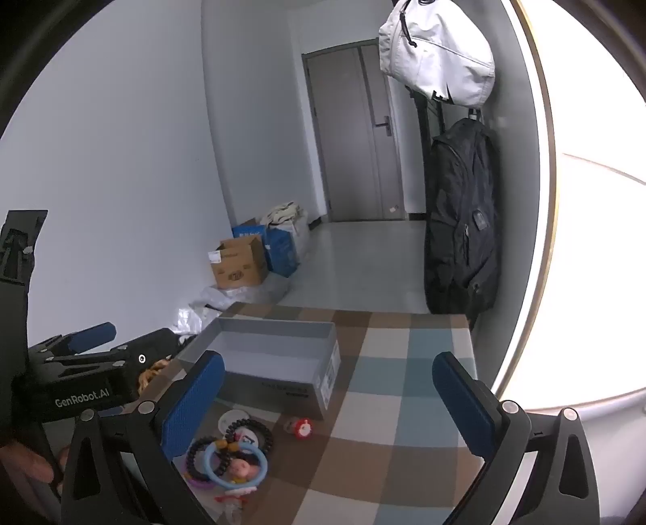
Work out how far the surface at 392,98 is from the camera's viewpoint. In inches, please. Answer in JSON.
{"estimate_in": 73.0}

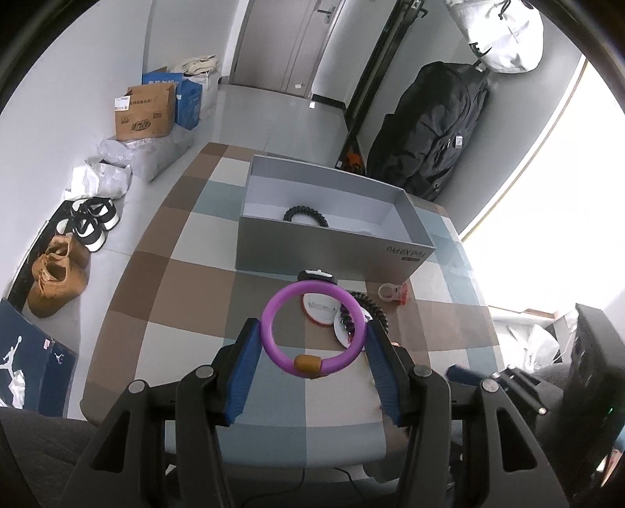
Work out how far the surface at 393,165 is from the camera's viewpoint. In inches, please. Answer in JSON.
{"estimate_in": 21.4}

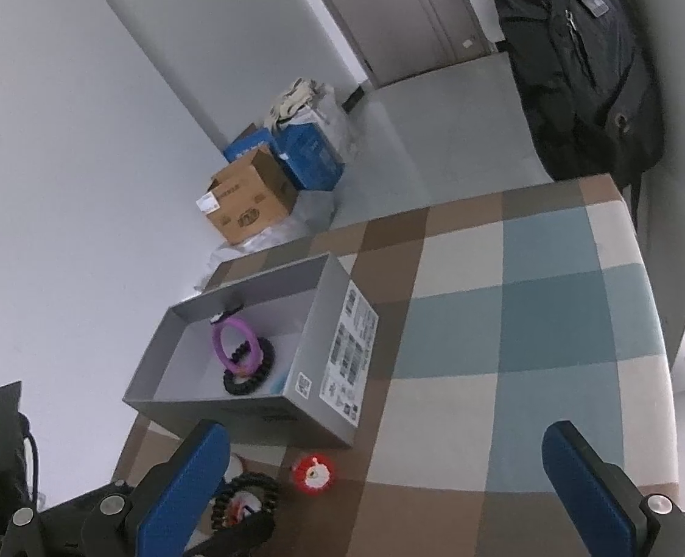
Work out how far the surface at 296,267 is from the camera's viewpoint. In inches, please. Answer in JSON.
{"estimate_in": 9.3}

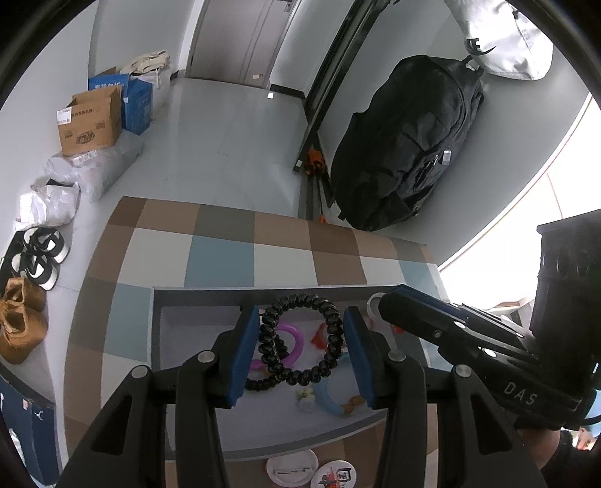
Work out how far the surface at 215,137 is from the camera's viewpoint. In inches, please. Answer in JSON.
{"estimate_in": 41.4}

